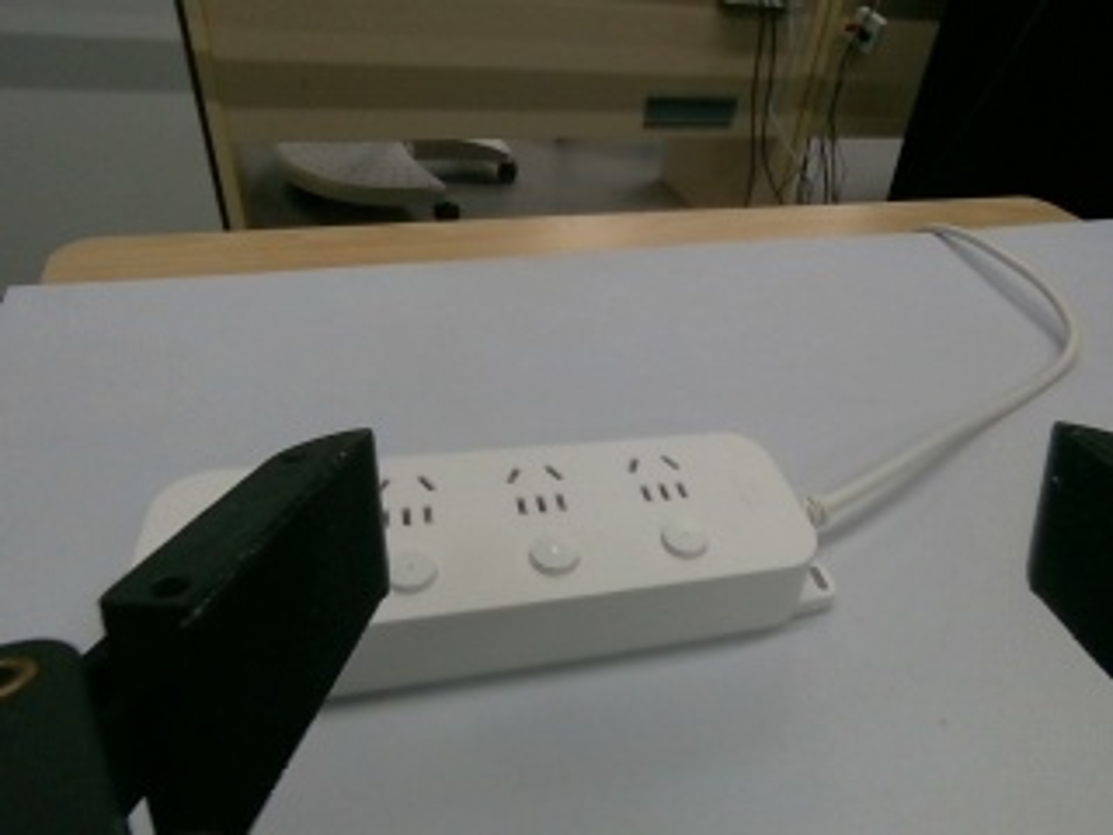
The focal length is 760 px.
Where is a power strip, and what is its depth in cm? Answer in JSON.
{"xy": [582, 551], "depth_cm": 23.0}
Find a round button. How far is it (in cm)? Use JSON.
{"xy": [412, 568], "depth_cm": 21.4}
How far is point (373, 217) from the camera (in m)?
1.750
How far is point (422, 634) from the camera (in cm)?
20.9
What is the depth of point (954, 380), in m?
0.397
